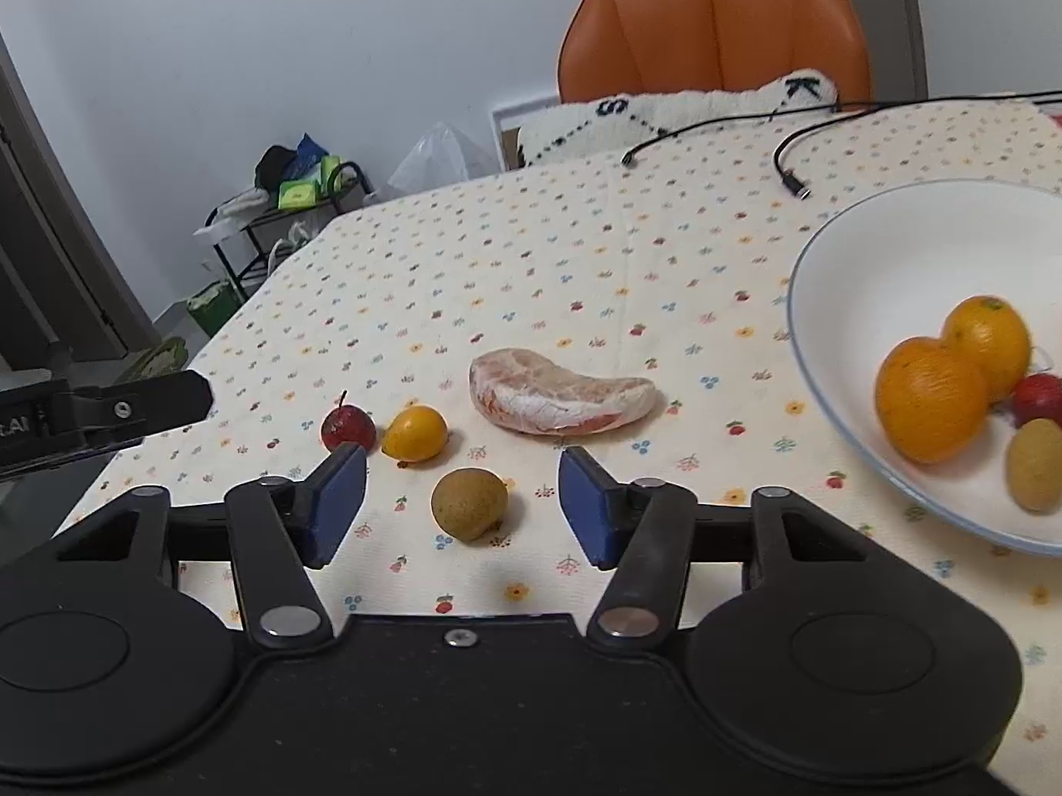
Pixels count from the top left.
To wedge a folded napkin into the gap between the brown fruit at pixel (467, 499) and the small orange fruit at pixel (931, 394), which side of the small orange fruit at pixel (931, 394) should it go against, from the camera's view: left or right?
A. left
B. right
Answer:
A
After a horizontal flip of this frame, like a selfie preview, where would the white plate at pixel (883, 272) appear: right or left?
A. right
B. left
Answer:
B
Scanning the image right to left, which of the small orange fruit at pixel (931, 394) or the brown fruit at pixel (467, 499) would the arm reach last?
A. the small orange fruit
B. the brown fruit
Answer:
B
